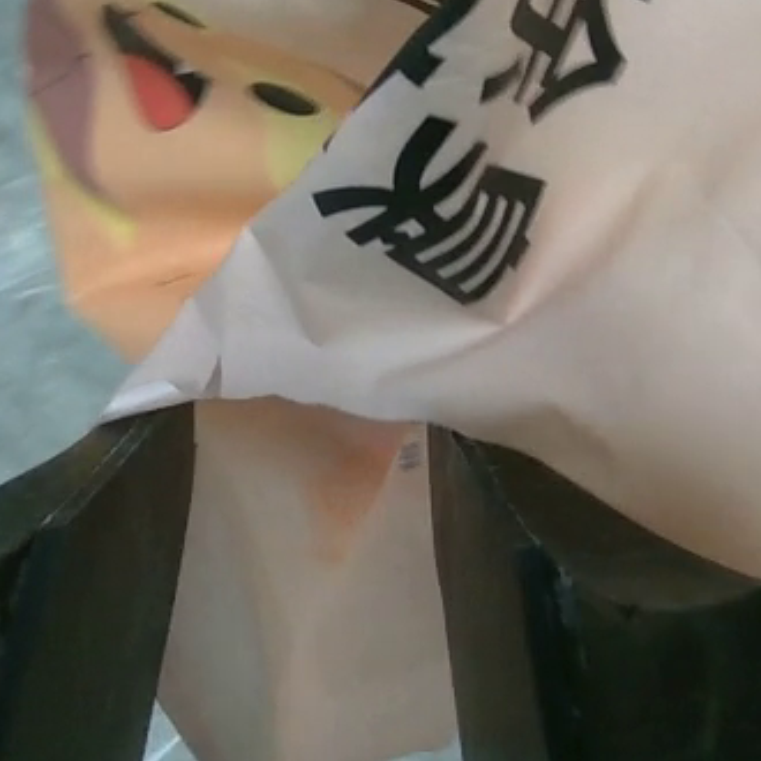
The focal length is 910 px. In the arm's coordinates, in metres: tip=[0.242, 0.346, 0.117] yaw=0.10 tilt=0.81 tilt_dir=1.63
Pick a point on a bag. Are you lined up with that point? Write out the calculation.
Bag: pixel (679, 24)
Going straight down, the gripper lands at: (307, 399)
Gap right in the image ≈ 0.037 m
Gap up in the image ≈ 0.049 m
Image right, in the arm's axes = (cos(yaw), sin(yaw)) = (cos(0.10), sin(0.10)) = (0.995, 0.100)
Image up, in the arm's axes = (-sin(yaw), cos(yaw)) = (-0.100, 0.995)
Move = gap right × image right + gap up × image up = 0.037 × (0.995, 0.100) + 0.049 × (-0.100, 0.995) = (0.032, 0.052) m
New position = tip + move = (0.242, 0.346) + (0.032, 0.052) = (0.274, 0.398) m
Distance to move = √(0.032² + 0.052²) = 0.061 m
Lined up (within 0.02 m)? 0.061 ≥ 0.02, so no
